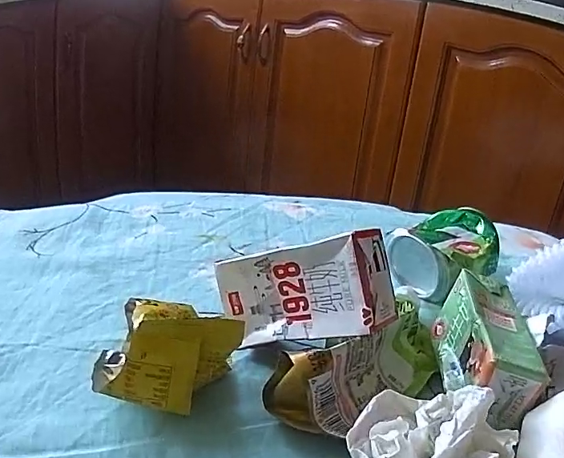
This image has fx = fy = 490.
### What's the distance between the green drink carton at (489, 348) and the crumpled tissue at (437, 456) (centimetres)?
About 6.6 centimetres.

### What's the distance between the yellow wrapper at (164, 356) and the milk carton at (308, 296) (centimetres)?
About 7.7 centimetres.

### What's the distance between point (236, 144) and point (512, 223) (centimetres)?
About 76.3 centimetres.

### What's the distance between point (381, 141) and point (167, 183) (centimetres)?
About 81.1 centimetres.

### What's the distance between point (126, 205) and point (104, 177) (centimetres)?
About 115.0 centimetres.

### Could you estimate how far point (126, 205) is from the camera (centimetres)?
About 45.1 centimetres.

